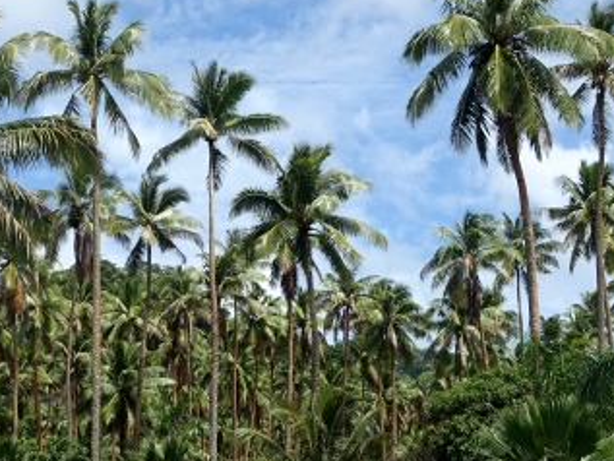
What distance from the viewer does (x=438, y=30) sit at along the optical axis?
30.8 meters

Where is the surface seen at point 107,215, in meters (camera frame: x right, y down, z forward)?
(-7.39, -0.56, 40.82)

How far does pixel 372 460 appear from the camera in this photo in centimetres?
3527

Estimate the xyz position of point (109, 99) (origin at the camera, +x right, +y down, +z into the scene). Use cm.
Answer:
(-621, -412, 3481)

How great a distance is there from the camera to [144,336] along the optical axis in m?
38.1

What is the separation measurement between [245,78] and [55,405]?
31.4 m

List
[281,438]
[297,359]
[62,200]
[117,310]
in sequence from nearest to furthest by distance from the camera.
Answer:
1. [62,200]
2. [117,310]
3. [281,438]
4. [297,359]

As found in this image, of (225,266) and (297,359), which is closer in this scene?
(225,266)

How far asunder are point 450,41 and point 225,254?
62.0 feet

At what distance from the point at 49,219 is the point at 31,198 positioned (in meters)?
1.01

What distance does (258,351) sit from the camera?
62758mm

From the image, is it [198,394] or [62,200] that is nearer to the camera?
[62,200]

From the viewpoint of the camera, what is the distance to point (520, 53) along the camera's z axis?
3119cm

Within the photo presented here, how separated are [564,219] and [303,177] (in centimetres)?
1190

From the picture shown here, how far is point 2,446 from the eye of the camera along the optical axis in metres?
35.4

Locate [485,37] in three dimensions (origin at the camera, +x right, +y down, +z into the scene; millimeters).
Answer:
(4641, -5096, 31083)

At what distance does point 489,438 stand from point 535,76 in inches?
537

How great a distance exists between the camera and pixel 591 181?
42651mm

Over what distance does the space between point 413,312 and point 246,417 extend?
38.9 feet

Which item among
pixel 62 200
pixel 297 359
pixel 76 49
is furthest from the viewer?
pixel 297 359

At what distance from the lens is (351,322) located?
5927cm

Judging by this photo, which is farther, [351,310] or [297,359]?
[297,359]

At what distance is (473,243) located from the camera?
175 feet
